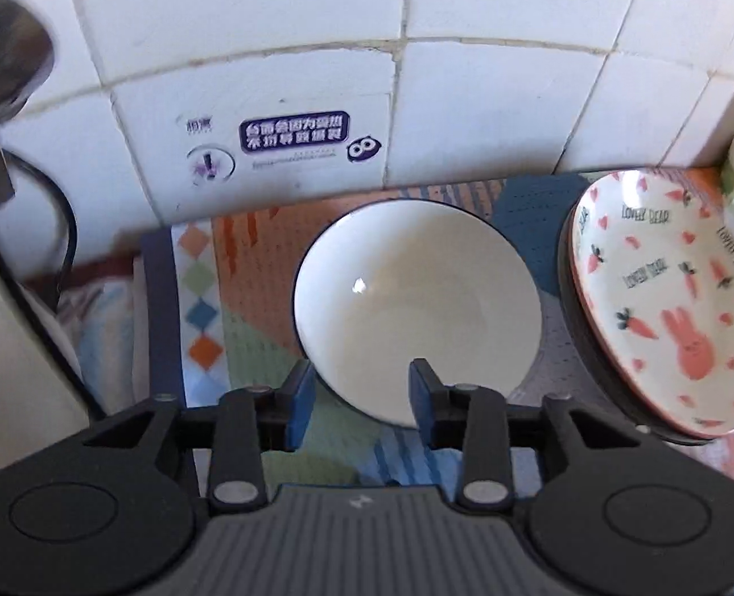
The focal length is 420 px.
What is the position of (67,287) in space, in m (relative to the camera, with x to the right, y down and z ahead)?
(-0.205, -0.004, 0.239)

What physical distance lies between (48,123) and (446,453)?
0.277 metres

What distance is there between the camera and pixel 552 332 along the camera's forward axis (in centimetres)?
25.1

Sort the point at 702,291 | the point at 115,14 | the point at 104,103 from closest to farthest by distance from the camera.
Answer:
the point at 115,14
the point at 104,103
the point at 702,291

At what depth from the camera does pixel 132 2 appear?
0.128 metres

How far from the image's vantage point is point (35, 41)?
0.090 m

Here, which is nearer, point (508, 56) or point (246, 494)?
point (246, 494)

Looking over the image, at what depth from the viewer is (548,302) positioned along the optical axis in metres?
0.260

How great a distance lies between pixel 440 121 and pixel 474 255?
9.1 centimetres

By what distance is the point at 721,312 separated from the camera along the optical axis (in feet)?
0.792

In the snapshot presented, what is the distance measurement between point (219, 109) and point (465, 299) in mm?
165

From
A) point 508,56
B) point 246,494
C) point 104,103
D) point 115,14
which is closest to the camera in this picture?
point 246,494

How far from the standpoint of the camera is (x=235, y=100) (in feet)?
0.639

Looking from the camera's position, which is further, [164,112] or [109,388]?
[109,388]

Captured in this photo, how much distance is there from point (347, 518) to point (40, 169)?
246 mm

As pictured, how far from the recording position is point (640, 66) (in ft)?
0.745

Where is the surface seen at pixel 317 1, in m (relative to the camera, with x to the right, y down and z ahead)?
(-0.022, -0.133, 0.158)

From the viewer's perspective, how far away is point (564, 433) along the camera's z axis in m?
0.078

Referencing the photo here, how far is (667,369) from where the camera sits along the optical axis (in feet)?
0.716

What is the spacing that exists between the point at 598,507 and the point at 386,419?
4.58 inches

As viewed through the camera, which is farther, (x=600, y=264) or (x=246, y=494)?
(x=600, y=264)

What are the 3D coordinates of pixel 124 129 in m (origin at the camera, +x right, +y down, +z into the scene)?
(-0.128, -0.087, 0.186)

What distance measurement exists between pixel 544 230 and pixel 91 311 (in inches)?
12.36
